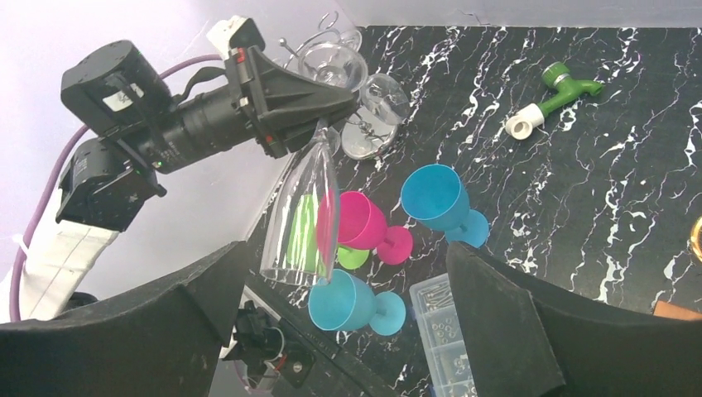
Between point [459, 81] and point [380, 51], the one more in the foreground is point [459, 81].
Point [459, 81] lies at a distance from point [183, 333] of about 743 mm.
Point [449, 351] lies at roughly 514 mm from the camera.
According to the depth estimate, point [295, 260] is 259 mm from the camera.
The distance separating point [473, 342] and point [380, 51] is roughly 883 mm.
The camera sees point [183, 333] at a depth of 92 mm.
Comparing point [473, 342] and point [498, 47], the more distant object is point [498, 47].
